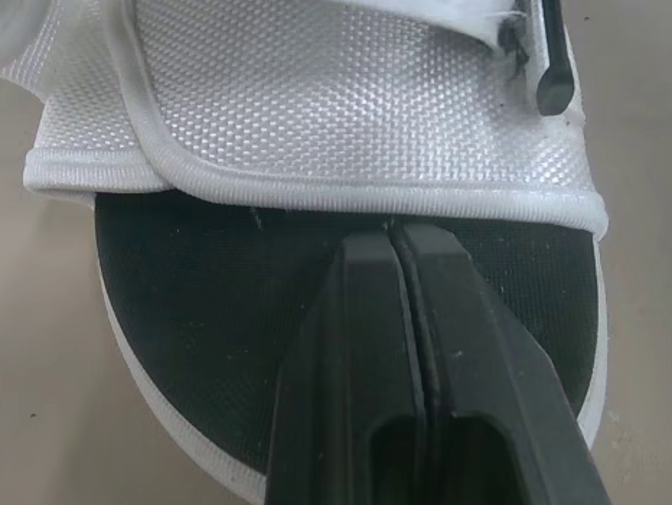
**Give me the range from the camera to the spot at pixel (478, 423). Answer in centimetres. Roughly is fine. Number only.**
6

**please estimate depth for the spot at pixel (509, 222)
Answer in centimetres. Roughly is fine. Number only.**
10

**distance camera the spot at pixel (240, 208)
Answer in centimetres. Roughly is fine. Number only.**
10

**From the camera, how far is the spot at pixel (120, 165)? Answer in centimetres. Roughly is fine. Number only.**
10

**Estimate the camera's range to the spot at pixel (178, 341). Answer in centimetres. Roughly is fine. Number only.**
9

**Measure the straight-line distance from the spot at pixel (120, 165) to the spot at pixel (509, 222). Answer in centimetres. Roughly is fine. Number only.**
7

**If I drew a straight line from the spot at pixel (478, 423) to the spot at pixel (199, 414), how long would it be? Answer in centimetres. Roughly is fine. Number only.**
5

